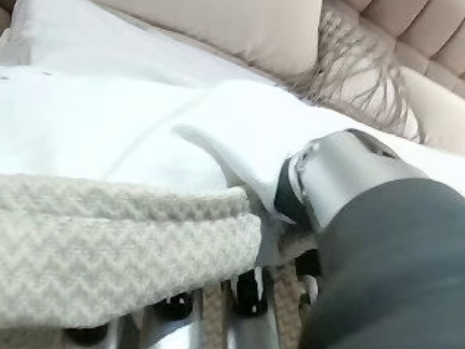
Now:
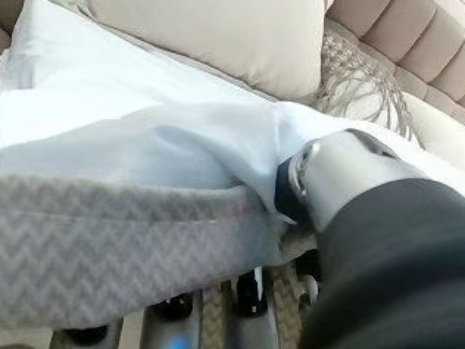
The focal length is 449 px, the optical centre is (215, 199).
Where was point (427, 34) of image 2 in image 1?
[429, 8]
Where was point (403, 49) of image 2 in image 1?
[404, 24]
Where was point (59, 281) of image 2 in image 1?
moved
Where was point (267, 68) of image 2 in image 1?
[263, 45]
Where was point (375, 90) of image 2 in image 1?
[373, 66]
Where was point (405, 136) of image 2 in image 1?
[401, 114]
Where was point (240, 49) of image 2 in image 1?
[237, 26]
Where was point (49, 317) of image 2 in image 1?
moved
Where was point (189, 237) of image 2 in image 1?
moved
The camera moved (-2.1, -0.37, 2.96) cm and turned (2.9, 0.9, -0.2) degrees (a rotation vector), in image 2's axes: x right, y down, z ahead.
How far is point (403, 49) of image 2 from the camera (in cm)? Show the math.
In image 1: (404, 24)
Lens distortion: small
Corrected for the turn = (404, 24) rotated by (-2.9, -0.9, 0.2) degrees = (393, 51)
Parallax in x = 393 - 403 = -10 px
Pixels from centre = 393 - 215 = 178 px
Depth = (focal length * move right - pixels from centre * move ahead) / parallax = (449 * (-2.1) - 178 * 2.96) / (-10) = (-942.9 - 526.88) / (-10) = -1469.78 / (-10) = 147.0 cm
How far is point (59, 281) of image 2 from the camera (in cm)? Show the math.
In image 1: it moved, so can't triangulate
Depth: about 8.5 cm
